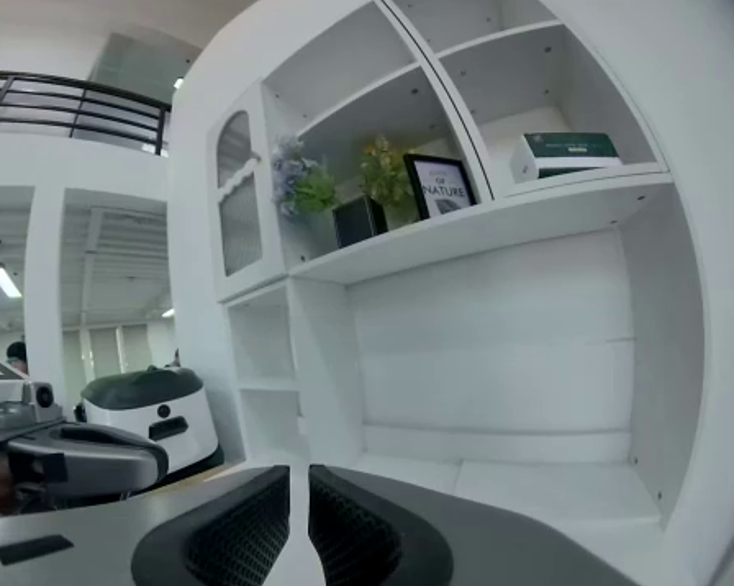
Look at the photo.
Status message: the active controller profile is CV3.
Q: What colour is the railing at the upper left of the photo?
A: The railing is black.
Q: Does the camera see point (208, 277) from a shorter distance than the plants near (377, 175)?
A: Nope.
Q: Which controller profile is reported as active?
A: CV3
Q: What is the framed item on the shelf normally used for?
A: Displaying a picture or print
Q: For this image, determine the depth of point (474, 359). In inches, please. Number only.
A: 22.8
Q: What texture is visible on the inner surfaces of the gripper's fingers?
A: The inner surfaces have a fine, grid-like texture of small raised or recessed marks.
